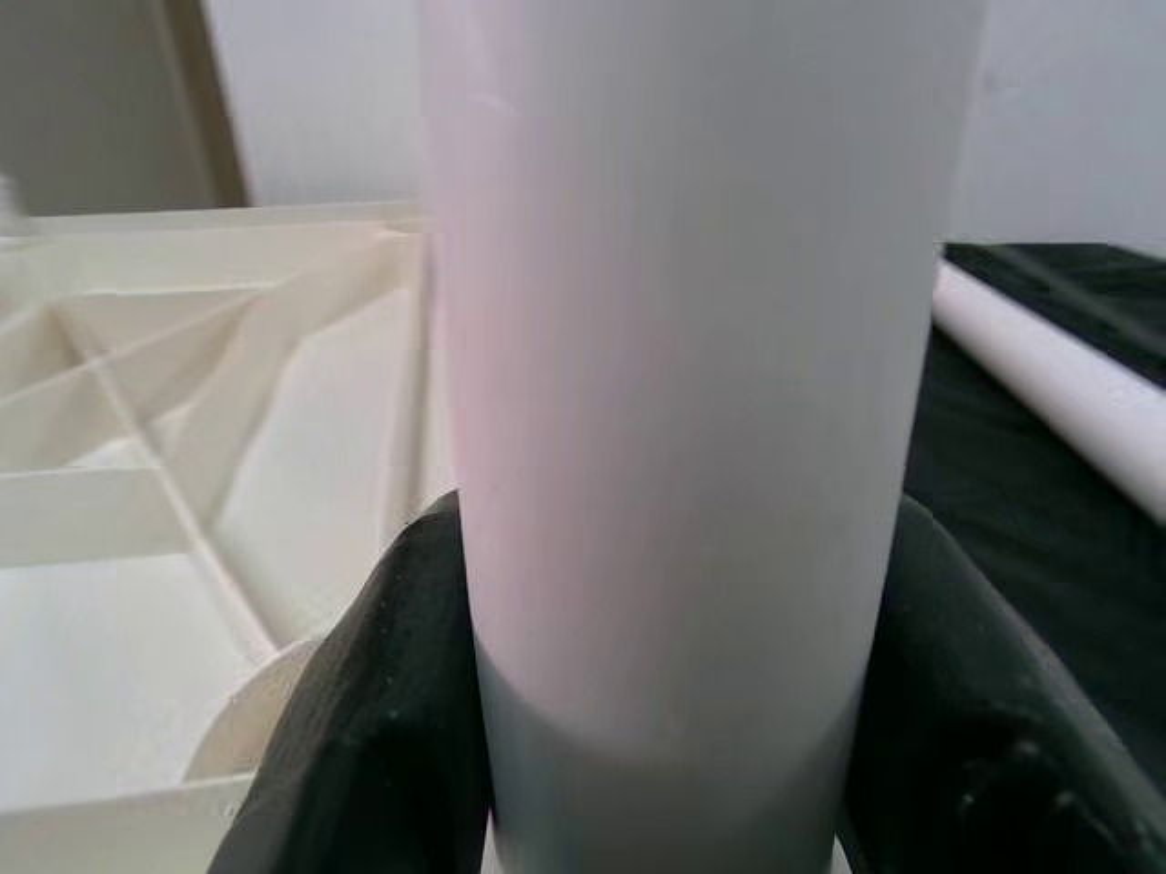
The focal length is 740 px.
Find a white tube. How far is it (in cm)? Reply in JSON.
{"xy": [747, 381], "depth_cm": 5.1}
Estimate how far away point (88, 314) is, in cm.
35.0
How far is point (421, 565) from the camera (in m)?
0.068
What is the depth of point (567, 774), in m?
0.060
